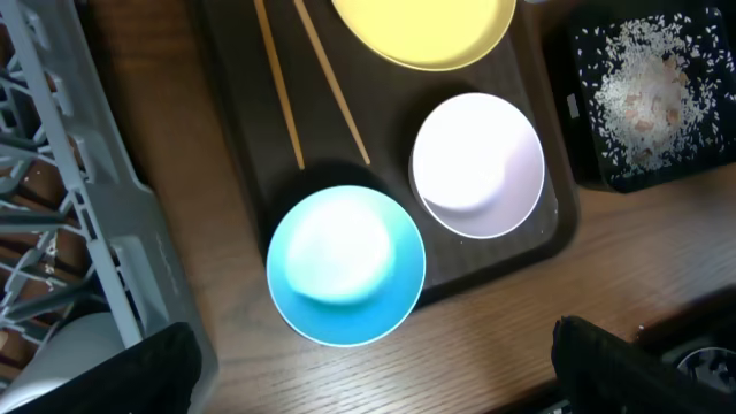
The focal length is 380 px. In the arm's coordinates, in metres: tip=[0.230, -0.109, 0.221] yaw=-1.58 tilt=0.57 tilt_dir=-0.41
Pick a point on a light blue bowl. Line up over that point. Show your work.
Light blue bowl: at (340, 321)
Spot straight below the gripper: (304, 263)
Gap right in the picture: about 0.028 m
Gap up in the picture: about -0.045 m
Picture right, in the arm's axes = (cos(yaw), sin(yaw)) = (cos(-1.58), sin(-1.58)) = (-0.009, -1.000)
Picture up, in the arm's axes = (-sin(yaw), cos(yaw)) = (1.000, -0.009)
Move = gap right * picture right + gap up * picture up = 0.028 * (-0.009, -1.000) + (-0.045) * (1.000, -0.009) = (-0.045, -0.028) m
New position = tip + move = (0.230, -0.109) + (-0.045, -0.028) = (0.185, -0.137) m
Length of the move = sqrt((-0.045)^2 + (-0.028)^2) = 0.053 m
Lined up before moving (within 0.02 m)? 0.053 >= 0.02, so no
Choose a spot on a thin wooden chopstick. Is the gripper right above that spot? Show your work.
Thin wooden chopstick: at (311, 29)
Spot straight below the gripper: (304, 263)
Gap right in the picture: about 0.001 m
Gap up in the picture: about 0.203 m
Picture right, in the arm's axes = (cos(yaw), sin(yaw)) = (cos(-1.58), sin(-1.58)) = (-0.009, -1.000)
Picture up, in the arm's axes = (-sin(yaw), cos(yaw)) = (1.000, -0.009)
Move = gap right * picture right + gap up * picture up = 0.001 * (-0.009, -1.000) + 0.203 * (1.000, -0.009) = (0.203, -0.003) m
New position = tip + move = (0.230, -0.109) + (0.203, -0.003) = (0.433, -0.112) m
Length of the move = sqrt(0.203^2 + (-0.003)^2) = 0.203 m
Lined up (within 0.02 m)? 0.203 >= 0.02, so no
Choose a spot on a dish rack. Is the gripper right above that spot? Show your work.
Dish rack: at (60, 132)
Spot straight below the gripper: (304, 263)
Gap right in the picture: about -0.134 m
Gap up in the picture: about 0.078 m
Picture right, in the arm's axes = (cos(yaw), sin(yaw)) = (cos(-1.58), sin(-1.58)) = (-0.009, -1.000)
Picture up, in the arm's axes = (-sin(yaw), cos(yaw)) = (1.000, -0.009)
Move = gap right * picture right + gap up * picture up = -0.134 * (-0.009, -1.000) + 0.078 * (1.000, -0.009) = (0.079, 0.133) m
New position = tip + move = (0.230, -0.109) + (0.079, 0.133) = (0.309, 0.024) m
Length of the move = sqrt(0.079^2 + 0.133^2) = 0.155 m
Lined up (within 0.02 m)? 0.155 >= 0.02, so no
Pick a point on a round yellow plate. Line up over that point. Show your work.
Round yellow plate: at (432, 35)
Spot straight below the gripper: (304, 263)
Gap right in the picture: about 0.113 m
Gap up in the picture: about 0.211 m
Picture right, in the arm's axes = (cos(yaw), sin(yaw)) = (cos(-1.58), sin(-1.58)) = (-0.009, -1.000)
Picture up, in the arm's axes = (-sin(yaw), cos(yaw)) = (1.000, -0.009)
Move = gap right * picture right + gap up * picture up = 0.113 * (-0.009, -1.000) + 0.211 * (1.000, -0.009) = (0.210, -0.115) m
New position = tip + move = (0.230, -0.109) + (0.210, -0.115) = (0.440, -0.224) m
Length of the move = sqrt(0.210^2 + (-0.115)^2) = 0.239 m
Lined up before moving (within 0.02 m)? 0.239 >= 0.02, so no
